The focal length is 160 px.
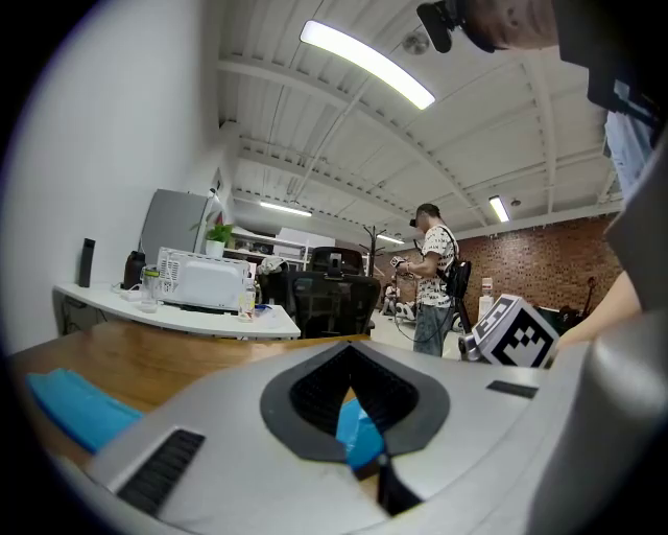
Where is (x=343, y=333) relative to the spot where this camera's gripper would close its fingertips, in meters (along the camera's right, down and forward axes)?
(-0.010, 0.362, 0.755)

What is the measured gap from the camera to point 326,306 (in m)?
0.836

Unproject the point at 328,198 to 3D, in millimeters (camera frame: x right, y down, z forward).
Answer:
(-356, -1427, 3343)

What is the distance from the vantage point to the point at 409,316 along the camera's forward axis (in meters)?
3.750

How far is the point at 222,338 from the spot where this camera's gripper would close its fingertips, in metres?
0.550

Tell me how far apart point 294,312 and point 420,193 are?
3133mm

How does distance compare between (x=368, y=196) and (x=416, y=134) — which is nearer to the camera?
(x=416, y=134)

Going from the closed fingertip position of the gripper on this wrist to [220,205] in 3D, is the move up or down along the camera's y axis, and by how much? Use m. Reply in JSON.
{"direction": "up", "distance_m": 0.539}

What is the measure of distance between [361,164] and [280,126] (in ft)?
4.349

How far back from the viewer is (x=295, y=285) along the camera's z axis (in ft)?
2.714

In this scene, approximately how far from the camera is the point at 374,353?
8.6 cm

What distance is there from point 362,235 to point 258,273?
3.337 metres

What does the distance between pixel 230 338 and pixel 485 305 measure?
448.2cm

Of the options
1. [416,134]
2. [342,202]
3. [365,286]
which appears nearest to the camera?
[365,286]

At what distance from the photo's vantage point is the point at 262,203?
295.6 cm

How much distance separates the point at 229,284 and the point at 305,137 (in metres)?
2.166

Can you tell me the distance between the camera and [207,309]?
56.4 cm

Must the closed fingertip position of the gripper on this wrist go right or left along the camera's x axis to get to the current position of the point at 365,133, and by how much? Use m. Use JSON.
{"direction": "right", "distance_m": 0.267}

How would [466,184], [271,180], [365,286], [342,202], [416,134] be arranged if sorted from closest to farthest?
1. [365,286]
2. [416,134]
3. [466,184]
4. [271,180]
5. [342,202]

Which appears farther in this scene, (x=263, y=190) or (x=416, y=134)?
(x=263, y=190)

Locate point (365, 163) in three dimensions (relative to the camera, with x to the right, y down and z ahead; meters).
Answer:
(0.340, -1.570, 2.256)

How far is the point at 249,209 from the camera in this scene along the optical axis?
349.5 centimetres

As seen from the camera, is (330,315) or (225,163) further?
(225,163)

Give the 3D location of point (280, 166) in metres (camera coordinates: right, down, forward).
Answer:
(-1.042, -1.556, 2.231)

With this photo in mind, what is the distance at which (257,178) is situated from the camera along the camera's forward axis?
2698 millimetres

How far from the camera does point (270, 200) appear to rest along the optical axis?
350.6cm

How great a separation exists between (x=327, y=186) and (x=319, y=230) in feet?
5.038
